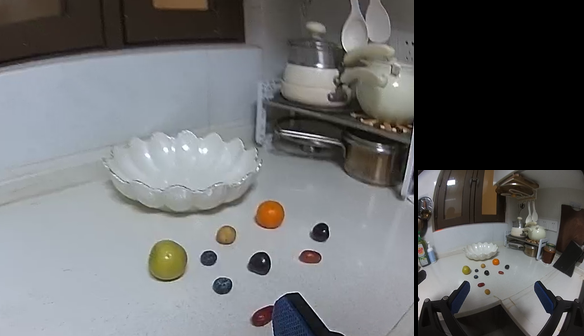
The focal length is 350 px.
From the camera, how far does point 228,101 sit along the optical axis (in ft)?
2.80

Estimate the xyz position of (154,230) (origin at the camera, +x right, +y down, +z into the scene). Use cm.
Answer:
(-7.9, 9.6, 51.6)

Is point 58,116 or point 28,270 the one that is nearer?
point 28,270

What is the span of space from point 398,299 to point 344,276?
84mm

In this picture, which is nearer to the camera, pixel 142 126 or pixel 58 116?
pixel 58 116

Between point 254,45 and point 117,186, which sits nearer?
point 117,186

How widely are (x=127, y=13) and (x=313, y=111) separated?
45.5 cm

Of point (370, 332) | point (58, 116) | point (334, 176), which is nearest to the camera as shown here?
point (370, 332)

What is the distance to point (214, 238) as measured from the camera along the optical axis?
50.2 centimetres

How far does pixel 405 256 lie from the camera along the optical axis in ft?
1.50

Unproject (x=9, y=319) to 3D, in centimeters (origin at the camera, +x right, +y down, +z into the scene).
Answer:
(-22.0, 17.4, 31.7)

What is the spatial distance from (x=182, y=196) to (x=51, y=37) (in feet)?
1.39

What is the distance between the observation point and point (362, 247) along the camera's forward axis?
0.48m

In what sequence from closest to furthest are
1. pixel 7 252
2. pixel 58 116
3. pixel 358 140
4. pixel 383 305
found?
pixel 383 305, pixel 7 252, pixel 58 116, pixel 358 140

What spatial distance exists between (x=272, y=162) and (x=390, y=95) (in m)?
0.32

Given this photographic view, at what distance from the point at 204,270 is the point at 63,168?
370 mm

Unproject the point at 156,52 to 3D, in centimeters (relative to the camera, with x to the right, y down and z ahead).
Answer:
(-9.9, -24.6, 69.5)

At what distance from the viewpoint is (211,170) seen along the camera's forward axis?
70.0cm

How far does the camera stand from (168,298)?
37.9 centimetres

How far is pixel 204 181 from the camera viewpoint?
2.200ft

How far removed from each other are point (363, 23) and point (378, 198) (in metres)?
0.38

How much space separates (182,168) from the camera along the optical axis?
0.72 metres

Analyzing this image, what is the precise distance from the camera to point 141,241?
0.49m
